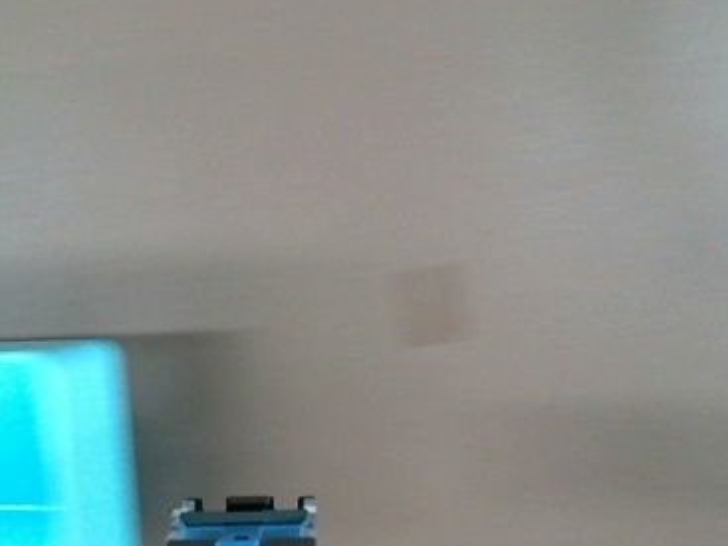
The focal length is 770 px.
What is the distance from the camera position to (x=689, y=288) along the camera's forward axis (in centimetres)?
28.4

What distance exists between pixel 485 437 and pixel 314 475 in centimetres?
6.7

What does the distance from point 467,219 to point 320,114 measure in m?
0.07

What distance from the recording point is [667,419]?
0.944ft

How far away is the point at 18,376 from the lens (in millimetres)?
298

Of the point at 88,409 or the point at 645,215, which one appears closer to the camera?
the point at 88,409

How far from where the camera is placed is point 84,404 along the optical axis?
255 mm

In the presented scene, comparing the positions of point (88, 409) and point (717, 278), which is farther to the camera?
point (717, 278)

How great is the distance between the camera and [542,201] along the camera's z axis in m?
0.28

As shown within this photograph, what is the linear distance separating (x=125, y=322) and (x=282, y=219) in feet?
0.24

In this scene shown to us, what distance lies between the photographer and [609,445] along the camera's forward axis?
0.29 metres

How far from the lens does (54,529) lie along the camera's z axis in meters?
0.30

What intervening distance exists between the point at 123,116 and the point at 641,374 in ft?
0.70

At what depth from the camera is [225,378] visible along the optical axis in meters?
0.29

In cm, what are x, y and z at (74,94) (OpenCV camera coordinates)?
(-11.1, -6.8, 28.9)

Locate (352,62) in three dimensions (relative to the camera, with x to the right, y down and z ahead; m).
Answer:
(-0.005, -0.076, 0.283)

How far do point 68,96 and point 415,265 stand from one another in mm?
147

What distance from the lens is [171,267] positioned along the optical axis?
0.958 ft

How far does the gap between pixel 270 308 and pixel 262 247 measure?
0.02 meters

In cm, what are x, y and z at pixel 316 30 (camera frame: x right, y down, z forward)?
(-1.8, -8.7, 28.3)

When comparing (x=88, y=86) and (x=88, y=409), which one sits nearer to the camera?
(x=88, y=409)
